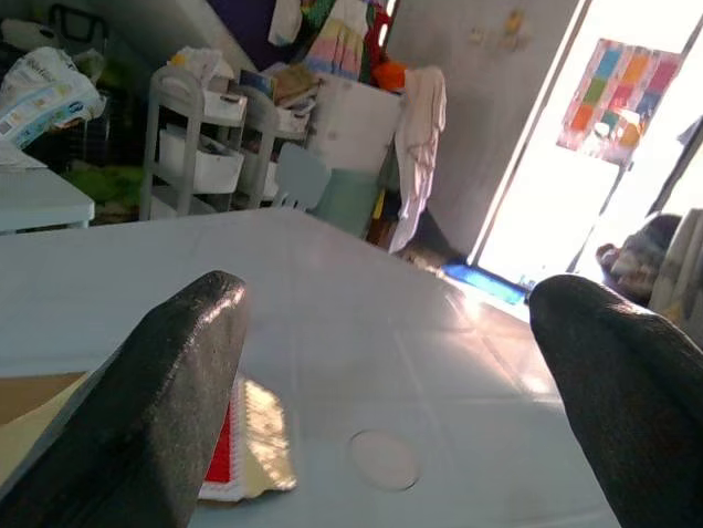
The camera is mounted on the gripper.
How much deeper does the point at <416, 383> sit in the image than the carton at <237, 442>? [centimeters] Round it. Number only. Answer: 13
Depth estimate for the point at <87, 109>, please. [centimeters] Round it. Number only. Answer: 149
Determine whether the point at <237, 292> or the point at <19, 369> is closer to the camera. Answer: point at <237, 292>
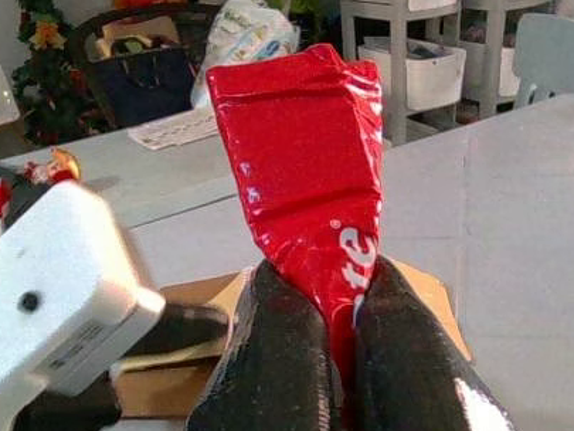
How much deeper does the point at <193, 136> sit in the image than the point at <438, 356>? [centimeters] Round it. Number only. Answer: 135
Depth estimate for the red wrapper at <304, 163>, please. [centimeters] Round it. Number only. Answer: 9
Determine whether the point at <506, 190> or the point at <546, 295> is closer to the camera. Answer: point at <546, 295>
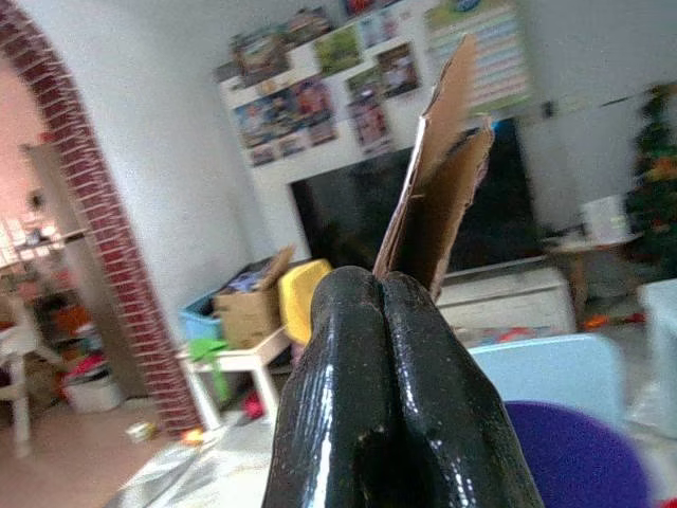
Depth estimate for the point at <392, 389>, please. [centimeters] Round it. Number only. Answer: 6
